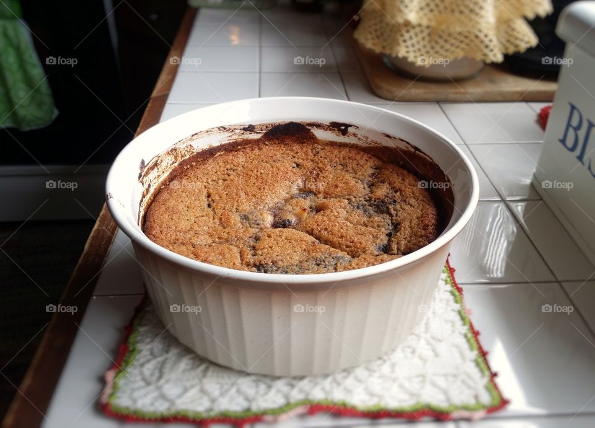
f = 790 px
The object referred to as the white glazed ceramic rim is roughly 19.8 centimeters long.
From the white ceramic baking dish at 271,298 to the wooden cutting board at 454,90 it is 45.3 centimeters.
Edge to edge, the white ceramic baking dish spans 18.8 centimeters.
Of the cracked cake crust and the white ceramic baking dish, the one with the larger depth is the cracked cake crust.
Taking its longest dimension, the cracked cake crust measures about 19.1 centimeters.
